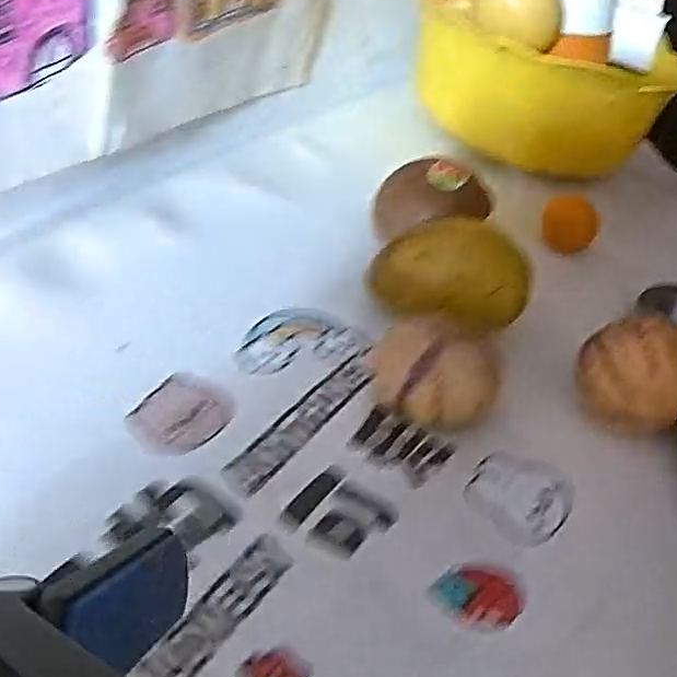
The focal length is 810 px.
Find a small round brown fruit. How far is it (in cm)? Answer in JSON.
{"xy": [634, 368], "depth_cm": 33.3}
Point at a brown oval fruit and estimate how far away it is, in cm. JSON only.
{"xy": [422, 190], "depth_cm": 39.5}
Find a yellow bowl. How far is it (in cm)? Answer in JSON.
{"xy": [532, 112], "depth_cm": 49.0}
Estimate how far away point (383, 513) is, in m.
0.282
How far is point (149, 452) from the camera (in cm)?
27.0
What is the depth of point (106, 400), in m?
0.281
